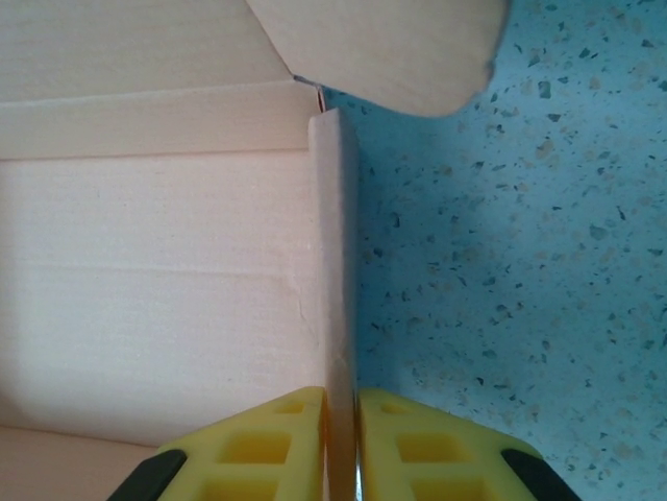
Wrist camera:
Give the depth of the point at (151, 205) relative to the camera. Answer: Around 5.2 inches
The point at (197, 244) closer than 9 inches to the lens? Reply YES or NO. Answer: YES
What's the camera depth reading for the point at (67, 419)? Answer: Around 5.6 inches
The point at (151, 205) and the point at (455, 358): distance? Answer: Around 4.2 inches
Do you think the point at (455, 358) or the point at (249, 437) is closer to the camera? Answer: The point at (249, 437)
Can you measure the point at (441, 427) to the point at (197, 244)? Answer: Around 3.6 inches
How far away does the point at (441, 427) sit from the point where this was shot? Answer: Around 2.8 inches
